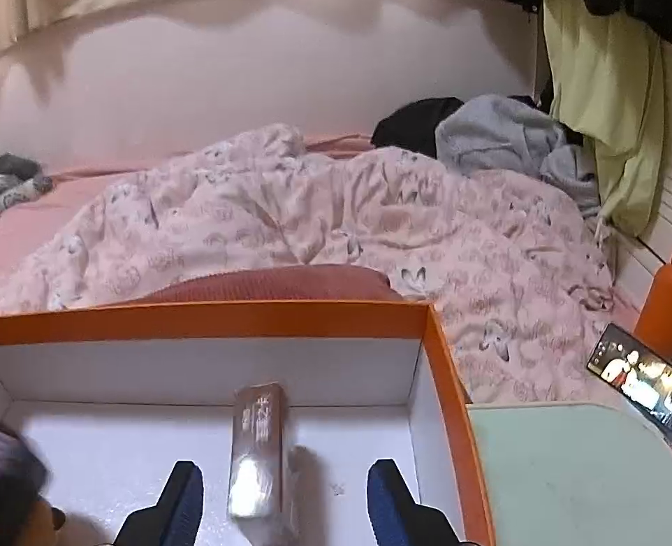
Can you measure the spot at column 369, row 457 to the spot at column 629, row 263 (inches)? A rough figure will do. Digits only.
32
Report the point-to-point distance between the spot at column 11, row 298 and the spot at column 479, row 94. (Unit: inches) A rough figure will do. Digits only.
50
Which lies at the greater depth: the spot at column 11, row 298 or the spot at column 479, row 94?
spot at column 479, row 94
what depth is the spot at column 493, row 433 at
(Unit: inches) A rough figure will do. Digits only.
8
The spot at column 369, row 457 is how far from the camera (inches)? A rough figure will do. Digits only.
7
